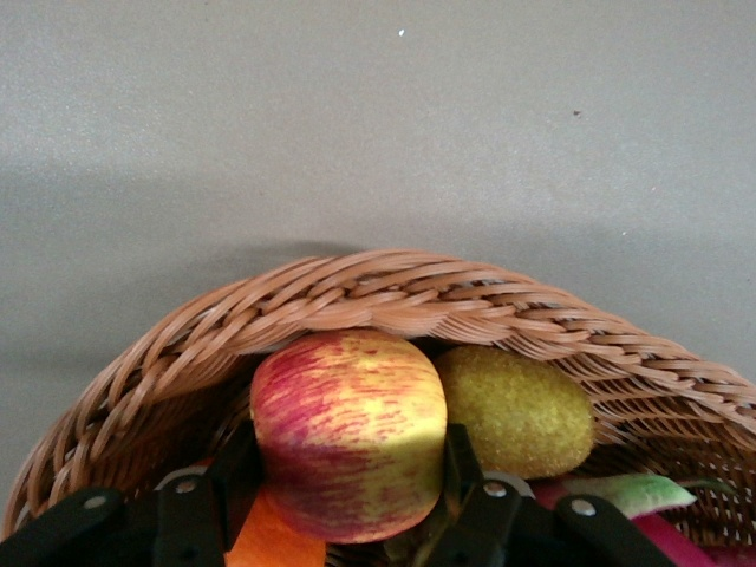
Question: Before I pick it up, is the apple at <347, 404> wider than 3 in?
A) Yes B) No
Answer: B

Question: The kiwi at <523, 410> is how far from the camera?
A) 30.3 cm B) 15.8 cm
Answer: B

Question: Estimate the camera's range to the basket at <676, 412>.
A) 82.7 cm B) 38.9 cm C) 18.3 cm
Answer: C

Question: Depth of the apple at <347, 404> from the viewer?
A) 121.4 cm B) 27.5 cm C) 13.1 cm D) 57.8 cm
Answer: C

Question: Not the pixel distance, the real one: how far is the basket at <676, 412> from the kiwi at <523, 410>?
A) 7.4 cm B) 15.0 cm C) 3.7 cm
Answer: A

